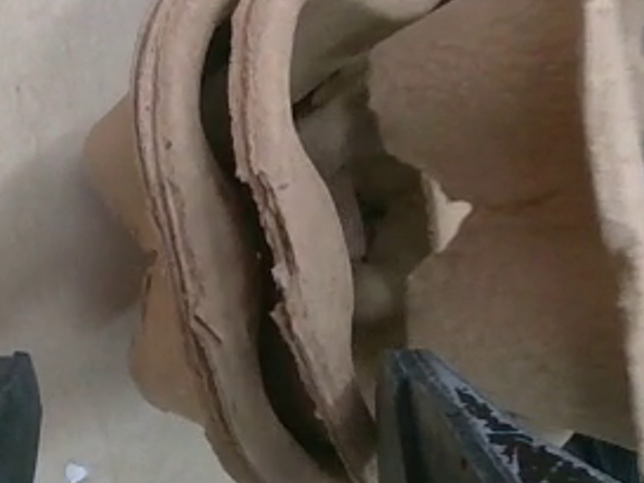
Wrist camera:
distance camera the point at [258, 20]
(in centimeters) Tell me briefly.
The distance between the lens and the point at [258, 20] is 14.5 centimeters.
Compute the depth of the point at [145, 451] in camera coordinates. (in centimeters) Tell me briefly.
The point at [145, 451] lies at roughly 23.8 centimeters from the camera.
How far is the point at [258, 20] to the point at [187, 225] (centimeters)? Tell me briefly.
Going straight from the point at [258, 20] to the point at [187, 225] covers 3.1 centimeters.
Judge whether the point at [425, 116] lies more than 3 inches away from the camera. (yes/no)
yes
